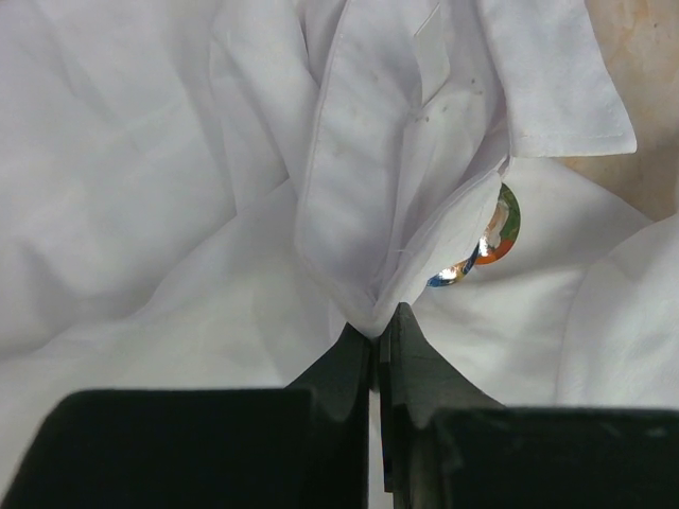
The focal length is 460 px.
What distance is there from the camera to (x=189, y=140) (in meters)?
0.20

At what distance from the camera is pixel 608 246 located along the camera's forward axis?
233mm

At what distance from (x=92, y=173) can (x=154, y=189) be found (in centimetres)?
2.2

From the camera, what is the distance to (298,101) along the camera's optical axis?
0.17 m

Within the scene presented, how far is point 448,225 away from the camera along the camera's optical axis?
0.14 m

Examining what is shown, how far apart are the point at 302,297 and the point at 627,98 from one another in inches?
8.77

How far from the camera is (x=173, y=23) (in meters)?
0.20

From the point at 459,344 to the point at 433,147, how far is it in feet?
0.30

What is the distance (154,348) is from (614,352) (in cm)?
18.5

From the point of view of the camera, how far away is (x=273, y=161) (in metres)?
0.19

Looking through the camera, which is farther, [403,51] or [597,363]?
[597,363]

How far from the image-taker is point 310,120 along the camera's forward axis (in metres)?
0.17

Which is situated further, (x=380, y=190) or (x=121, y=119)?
(x=121, y=119)

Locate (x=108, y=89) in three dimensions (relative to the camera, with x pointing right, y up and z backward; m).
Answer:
(-0.090, 0.065, -0.189)

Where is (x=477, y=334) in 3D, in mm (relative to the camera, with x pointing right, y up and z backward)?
(63, -36, -203)

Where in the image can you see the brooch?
[495,228]

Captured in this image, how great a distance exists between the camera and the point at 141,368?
0.18 meters

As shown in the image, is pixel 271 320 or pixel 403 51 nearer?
pixel 403 51
